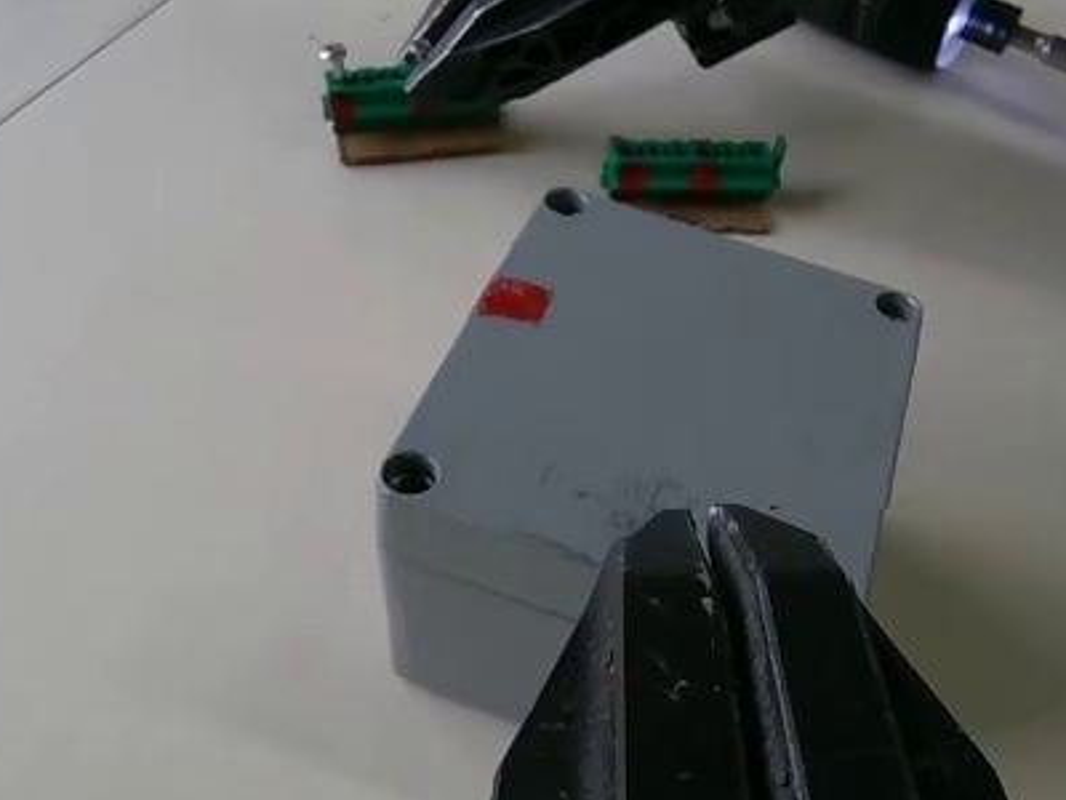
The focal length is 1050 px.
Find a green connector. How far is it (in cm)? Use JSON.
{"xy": [672, 166], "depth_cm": 26.3}
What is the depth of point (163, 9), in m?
0.29
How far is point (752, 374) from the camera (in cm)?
16.7
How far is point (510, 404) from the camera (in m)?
0.16
